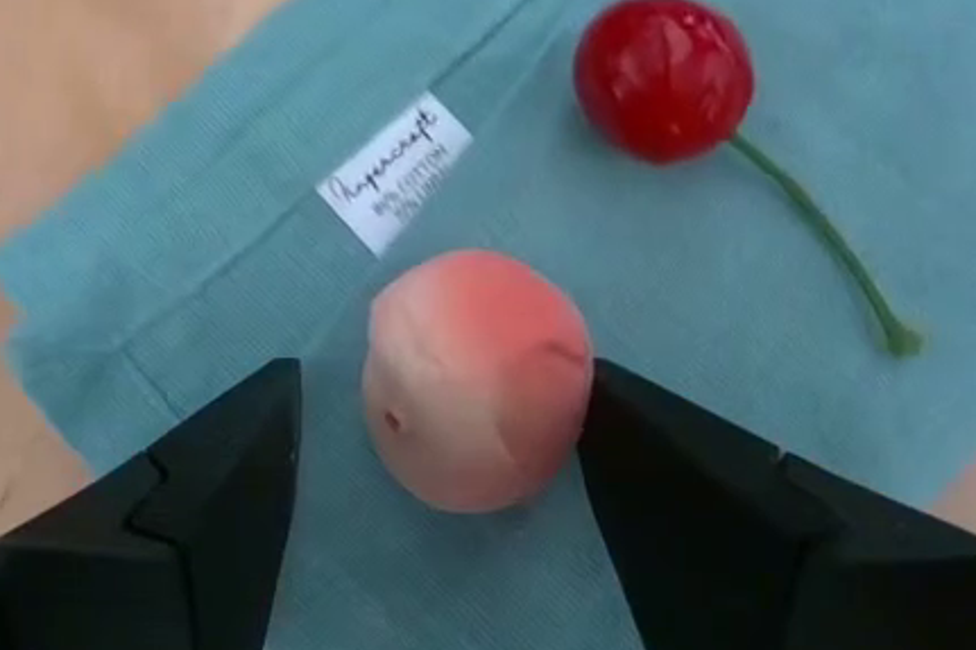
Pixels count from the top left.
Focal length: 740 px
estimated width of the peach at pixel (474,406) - 0.030 m
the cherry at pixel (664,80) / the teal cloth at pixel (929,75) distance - 0.047 m
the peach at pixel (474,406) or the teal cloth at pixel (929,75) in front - the peach
